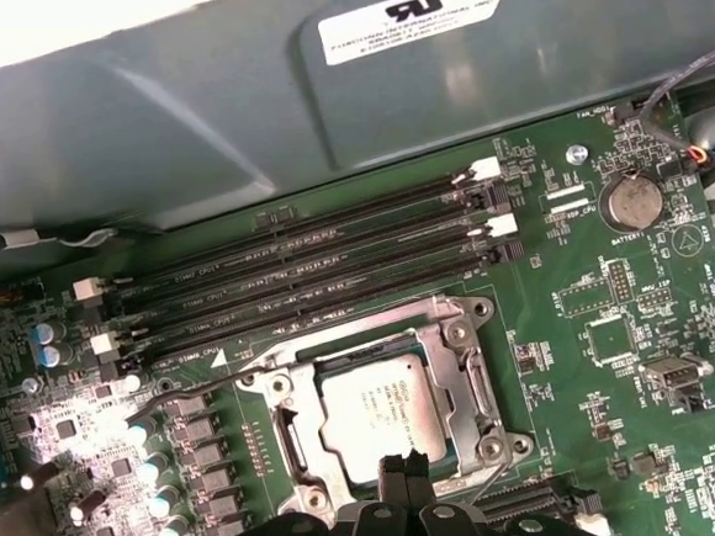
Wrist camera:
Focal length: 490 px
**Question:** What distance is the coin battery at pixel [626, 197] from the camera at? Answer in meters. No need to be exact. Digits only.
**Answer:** 0.18

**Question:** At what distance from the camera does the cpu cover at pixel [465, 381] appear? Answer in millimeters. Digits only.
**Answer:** 181

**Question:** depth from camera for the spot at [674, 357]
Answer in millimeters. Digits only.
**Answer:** 184

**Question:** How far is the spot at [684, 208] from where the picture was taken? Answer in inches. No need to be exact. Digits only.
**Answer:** 7

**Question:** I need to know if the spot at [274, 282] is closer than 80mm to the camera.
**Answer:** No.

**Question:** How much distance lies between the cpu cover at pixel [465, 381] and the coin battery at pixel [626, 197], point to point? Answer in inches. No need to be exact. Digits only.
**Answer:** 4

